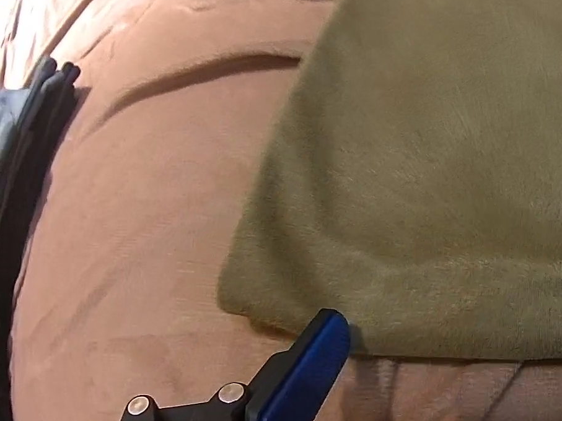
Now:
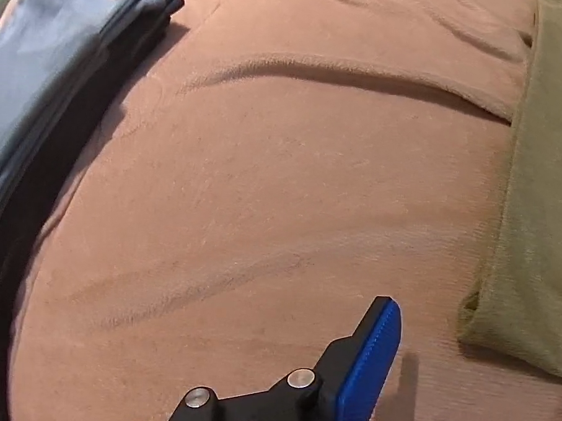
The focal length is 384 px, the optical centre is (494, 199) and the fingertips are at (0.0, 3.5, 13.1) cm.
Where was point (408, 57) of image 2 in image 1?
[238, 36]
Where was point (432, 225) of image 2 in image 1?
[228, 192]
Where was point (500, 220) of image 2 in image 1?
[258, 169]
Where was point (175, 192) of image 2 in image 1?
[77, 227]
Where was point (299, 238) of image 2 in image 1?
[140, 237]
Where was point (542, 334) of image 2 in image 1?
[310, 296]
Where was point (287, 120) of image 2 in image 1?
[140, 136]
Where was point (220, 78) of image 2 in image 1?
[102, 121]
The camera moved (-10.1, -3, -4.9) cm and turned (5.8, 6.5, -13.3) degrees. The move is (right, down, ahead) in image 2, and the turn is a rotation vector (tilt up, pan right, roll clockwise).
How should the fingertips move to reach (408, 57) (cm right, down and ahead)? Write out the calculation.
Match in image 1: (238, 36)
Lens distortion: too large to triangulate
Estimated depth ≈ 22.5 cm
Right of the camera ≈ -5.5 cm
Down from the camera ≈ -8.9 cm
Offset = (right, down, depth) - fingertips = (-5.5, -8.9, 22.5) - (0.0, 3.5, 13.1) = (-5.5, -12.4, 9.4) cm
Is that point where the fingertips would close? no
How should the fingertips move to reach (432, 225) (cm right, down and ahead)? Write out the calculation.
Match in image 1: (228, 192)
Lens distortion: too large to triangulate
Estimated depth ≈ 17.6 cm
Right of the camera = (x - centre x) · depth / focal length = (432 - 494) · 17.6 / 384 = -2.8 cm
Down from the camera = (y - centre y) · depth / focal length = (225 - 199) · 17.6 / 384 = 1.2 cm
Offset = (right, down, depth) - fingertips = (-2.8, 1.2, 17.6) - (0.0, 3.5, 13.1) = (-2.8, -2.3, 4.5) cm
Is that point where the fingertips would close? no
